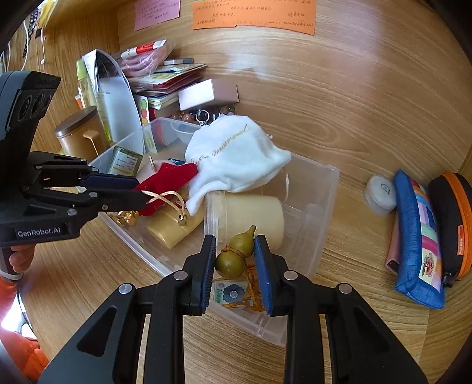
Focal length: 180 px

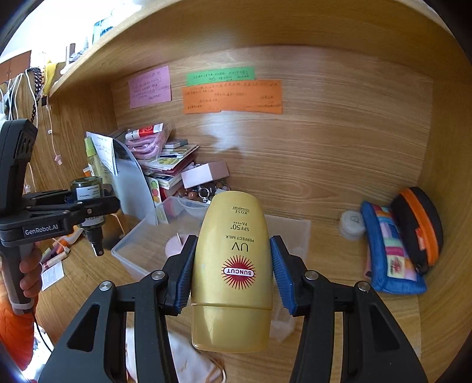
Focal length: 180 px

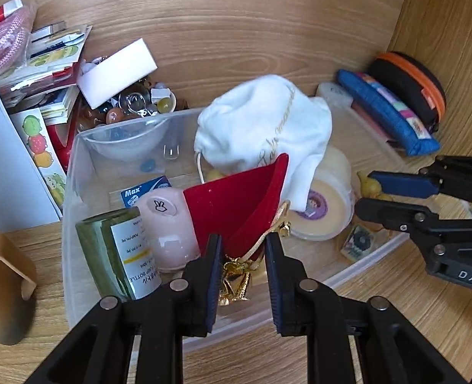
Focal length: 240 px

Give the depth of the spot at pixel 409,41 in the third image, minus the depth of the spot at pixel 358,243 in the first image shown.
7.8 cm
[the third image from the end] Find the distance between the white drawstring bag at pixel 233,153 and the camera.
13.8 cm
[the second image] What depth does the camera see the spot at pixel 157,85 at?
32.8 cm
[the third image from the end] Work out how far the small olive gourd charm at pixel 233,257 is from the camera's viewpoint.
10.7 cm
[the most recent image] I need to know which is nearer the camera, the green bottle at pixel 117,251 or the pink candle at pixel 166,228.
the green bottle
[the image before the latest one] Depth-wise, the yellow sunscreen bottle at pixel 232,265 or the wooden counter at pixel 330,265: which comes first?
the yellow sunscreen bottle
